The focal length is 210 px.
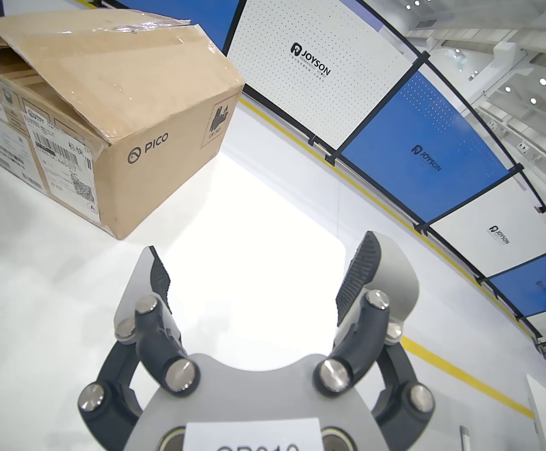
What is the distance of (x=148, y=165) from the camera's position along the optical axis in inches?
9.36

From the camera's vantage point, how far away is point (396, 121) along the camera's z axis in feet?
6.254

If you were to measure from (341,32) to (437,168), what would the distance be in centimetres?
160.8

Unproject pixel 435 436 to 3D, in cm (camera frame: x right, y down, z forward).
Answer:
(97.8, 122.0, 104.6)

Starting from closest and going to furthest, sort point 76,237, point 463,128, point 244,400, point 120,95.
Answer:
1. point 244,400
2. point 120,95
3. point 76,237
4. point 463,128

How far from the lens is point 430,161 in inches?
79.75

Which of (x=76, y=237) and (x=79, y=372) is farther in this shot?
(x=76, y=237)

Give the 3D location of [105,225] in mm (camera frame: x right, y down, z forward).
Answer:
(-209, 3, 263)

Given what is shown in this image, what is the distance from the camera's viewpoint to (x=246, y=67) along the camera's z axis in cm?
199.9

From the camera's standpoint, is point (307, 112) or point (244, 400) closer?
point (244, 400)

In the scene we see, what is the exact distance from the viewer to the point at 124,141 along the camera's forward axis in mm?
179

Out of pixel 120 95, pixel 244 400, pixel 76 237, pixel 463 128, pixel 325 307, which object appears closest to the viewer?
pixel 244 400

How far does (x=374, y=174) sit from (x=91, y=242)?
257.3 cm

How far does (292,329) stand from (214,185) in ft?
0.973

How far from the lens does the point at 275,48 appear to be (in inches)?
71.90

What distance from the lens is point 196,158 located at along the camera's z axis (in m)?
0.358

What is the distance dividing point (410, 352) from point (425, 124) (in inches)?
76.55

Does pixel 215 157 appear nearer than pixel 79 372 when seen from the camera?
No

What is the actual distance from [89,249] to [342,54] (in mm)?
2284

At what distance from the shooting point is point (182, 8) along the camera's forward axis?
5.759 feet

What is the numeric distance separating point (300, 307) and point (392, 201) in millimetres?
2567

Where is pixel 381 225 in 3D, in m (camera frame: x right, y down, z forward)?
(1.126, 0.025, 2.001)

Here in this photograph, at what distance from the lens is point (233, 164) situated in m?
0.475
